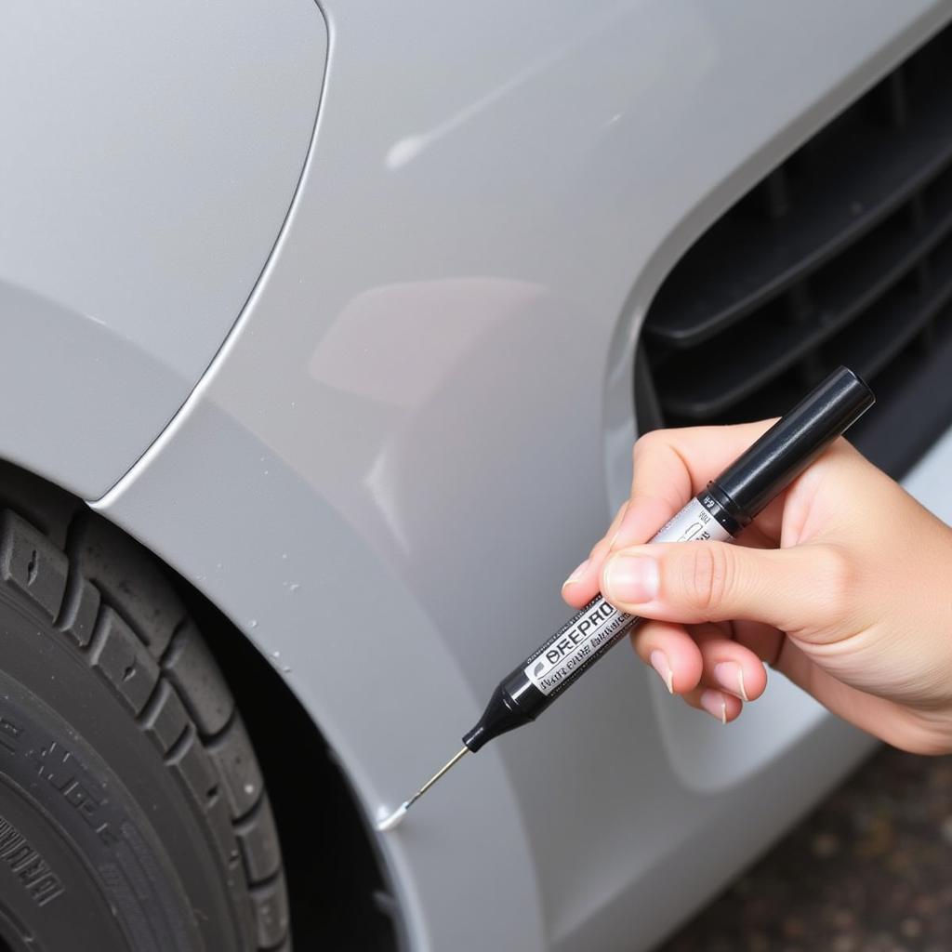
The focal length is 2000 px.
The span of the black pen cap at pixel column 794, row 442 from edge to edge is 0.012 meters.
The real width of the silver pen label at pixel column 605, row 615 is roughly 0.010 meters.
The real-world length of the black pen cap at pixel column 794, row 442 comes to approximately 0.042 meters.
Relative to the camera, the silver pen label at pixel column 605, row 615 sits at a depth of 0.477 meters.
